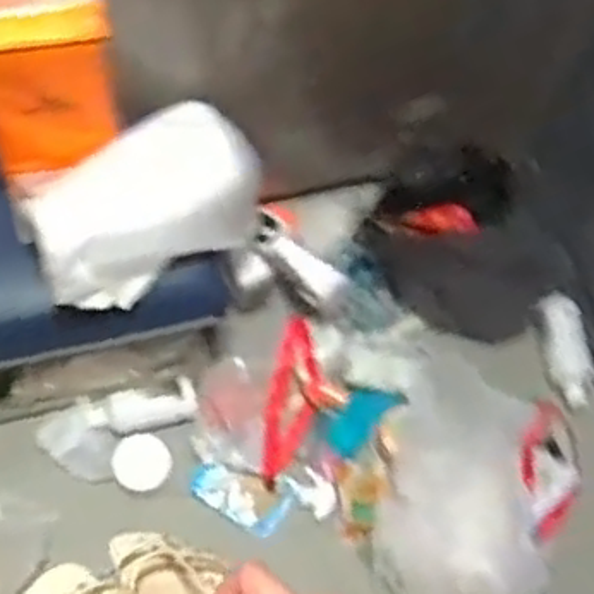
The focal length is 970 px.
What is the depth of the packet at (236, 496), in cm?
148.1
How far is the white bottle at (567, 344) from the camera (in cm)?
152.0
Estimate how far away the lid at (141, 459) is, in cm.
148.8
